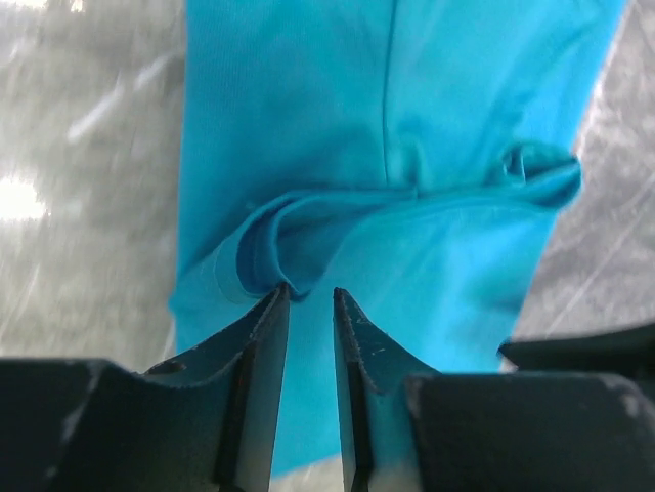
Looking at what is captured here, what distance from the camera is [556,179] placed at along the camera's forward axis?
0.218 m

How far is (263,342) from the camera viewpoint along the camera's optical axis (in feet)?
0.333

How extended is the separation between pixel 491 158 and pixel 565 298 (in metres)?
0.198

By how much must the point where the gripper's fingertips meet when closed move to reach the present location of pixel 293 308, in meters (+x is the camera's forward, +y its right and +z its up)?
(0.044, -0.010, -0.011)

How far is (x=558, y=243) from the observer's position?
0.298 metres

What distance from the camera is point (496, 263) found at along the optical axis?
250 mm

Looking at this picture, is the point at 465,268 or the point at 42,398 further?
the point at 465,268

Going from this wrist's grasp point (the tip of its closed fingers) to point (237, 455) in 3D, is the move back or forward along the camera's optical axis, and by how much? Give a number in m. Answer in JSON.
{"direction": "back", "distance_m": 0.072}

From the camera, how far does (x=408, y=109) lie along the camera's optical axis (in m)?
0.178

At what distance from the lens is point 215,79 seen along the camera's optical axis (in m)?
0.146

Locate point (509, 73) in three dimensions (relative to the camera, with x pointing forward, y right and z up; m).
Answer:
(0.195, 0.090, 0.086)

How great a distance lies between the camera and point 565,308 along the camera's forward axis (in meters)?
0.345

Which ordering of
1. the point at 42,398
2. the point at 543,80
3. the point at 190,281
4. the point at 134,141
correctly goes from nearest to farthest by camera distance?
1. the point at 42,398
2. the point at 134,141
3. the point at 190,281
4. the point at 543,80

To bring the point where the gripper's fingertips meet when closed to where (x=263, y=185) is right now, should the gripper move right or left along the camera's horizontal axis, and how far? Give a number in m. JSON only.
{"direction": "left", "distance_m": 0.020}

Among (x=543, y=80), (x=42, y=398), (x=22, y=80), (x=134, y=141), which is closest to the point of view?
(x=42, y=398)

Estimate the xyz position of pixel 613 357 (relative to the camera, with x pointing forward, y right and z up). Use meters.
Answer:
(0.209, 0.152, -0.057)

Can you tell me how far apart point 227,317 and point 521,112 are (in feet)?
0.592

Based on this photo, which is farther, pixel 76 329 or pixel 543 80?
pixel 543 80

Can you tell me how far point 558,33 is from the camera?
19.9cm

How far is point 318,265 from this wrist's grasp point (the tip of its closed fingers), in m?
0.036

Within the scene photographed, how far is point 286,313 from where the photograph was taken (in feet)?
0.505

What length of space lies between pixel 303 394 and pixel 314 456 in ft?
0.184

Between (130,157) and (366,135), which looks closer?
(130,157)

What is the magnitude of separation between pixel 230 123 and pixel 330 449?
0.664 feet

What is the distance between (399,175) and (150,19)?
116 mm

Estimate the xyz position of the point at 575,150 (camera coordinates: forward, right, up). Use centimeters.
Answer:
(26.1, 16.4, 6.5)

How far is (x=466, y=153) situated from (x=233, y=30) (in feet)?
0.399
